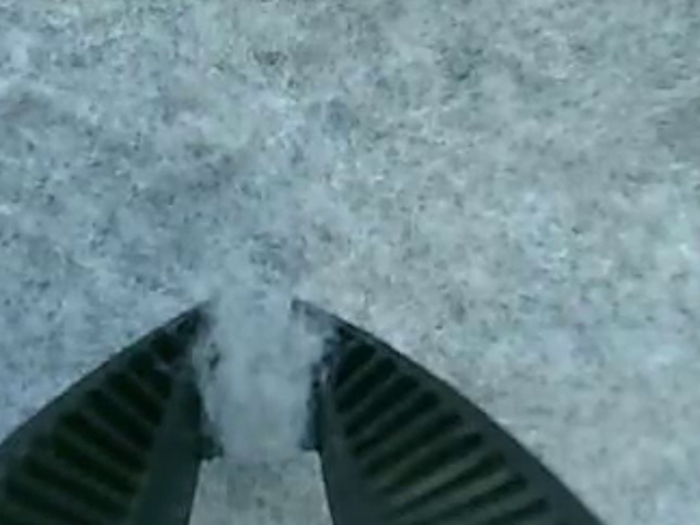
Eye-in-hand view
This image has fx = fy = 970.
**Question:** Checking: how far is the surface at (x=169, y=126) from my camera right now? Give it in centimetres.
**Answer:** 13.1 cm

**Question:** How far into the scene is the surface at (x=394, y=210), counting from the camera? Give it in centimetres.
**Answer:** 13.2 cm

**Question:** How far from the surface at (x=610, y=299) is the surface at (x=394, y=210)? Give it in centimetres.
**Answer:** 3.1 cm

